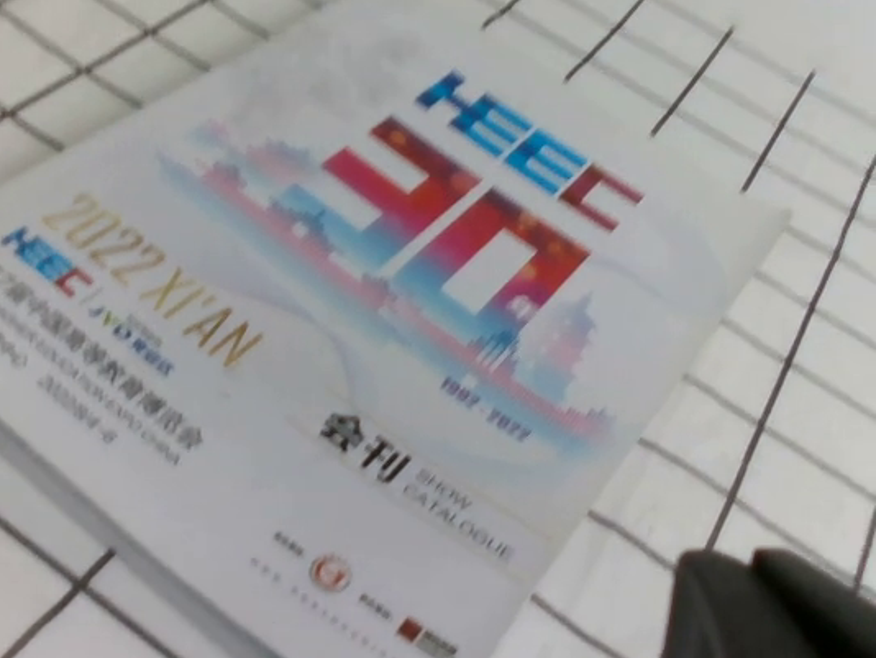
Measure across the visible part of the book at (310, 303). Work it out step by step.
Real span ~ 20.8 cm
Edges: (79, 145), (595, 498)
Span in pixels = sqrt((595 - 79)**2 + (498 - 145)**2) = 625 px
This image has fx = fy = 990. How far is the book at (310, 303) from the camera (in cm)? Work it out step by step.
Depth = focal length * real span / span in pixels = 990 * 20.8 / 625 = 32.9 cm
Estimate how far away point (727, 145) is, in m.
0.463
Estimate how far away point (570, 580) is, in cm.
30.2
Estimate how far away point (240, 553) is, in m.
0.271
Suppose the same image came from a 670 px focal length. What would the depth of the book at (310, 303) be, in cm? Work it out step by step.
Depth = focal length * real span / span in pixels = 670 * 20.8 / 625 = 22.3 cm
